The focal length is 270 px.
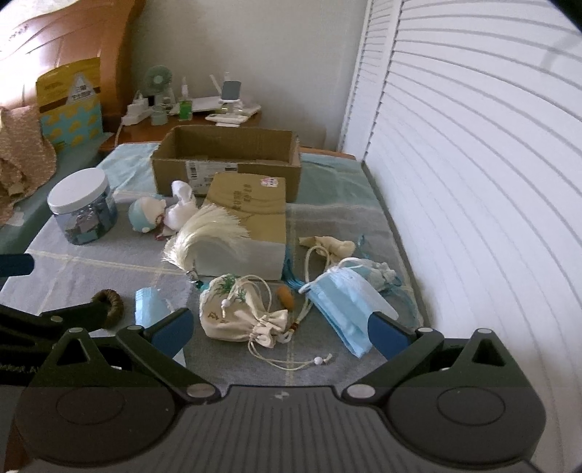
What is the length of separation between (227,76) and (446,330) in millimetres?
996

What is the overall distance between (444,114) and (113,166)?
0.59m

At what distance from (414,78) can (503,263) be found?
0.34 meters

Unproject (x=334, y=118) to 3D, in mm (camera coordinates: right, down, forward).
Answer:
(206, -529, 989)

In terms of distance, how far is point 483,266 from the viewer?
20.6 centimetres

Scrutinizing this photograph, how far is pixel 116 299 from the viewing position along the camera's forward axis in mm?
244

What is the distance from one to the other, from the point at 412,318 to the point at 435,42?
0.39m

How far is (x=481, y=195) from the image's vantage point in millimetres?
215

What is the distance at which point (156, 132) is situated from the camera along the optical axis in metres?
0.74

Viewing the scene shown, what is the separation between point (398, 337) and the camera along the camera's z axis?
0.10 m

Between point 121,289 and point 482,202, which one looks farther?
point 121,289

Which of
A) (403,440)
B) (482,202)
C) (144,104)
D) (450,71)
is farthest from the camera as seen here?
(144,104)

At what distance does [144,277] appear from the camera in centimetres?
28.7

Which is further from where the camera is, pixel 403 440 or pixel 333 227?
pixel 333 227

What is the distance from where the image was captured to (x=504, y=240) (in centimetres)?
18.1

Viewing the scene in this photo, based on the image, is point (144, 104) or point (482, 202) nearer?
point (482, 202)

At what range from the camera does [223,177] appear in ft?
1.11

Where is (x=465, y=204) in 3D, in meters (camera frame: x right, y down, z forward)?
(0.196, -0.049, 0.241)

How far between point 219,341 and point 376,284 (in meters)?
0.17

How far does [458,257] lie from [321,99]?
925mm

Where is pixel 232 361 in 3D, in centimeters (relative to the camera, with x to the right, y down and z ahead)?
(-4.5, 10.1, 22.9)

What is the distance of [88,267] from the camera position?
283 mm

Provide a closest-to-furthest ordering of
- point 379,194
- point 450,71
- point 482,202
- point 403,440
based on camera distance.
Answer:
1. point 403,440
2. point 482,202
3. point 450,71
4. point 379,194
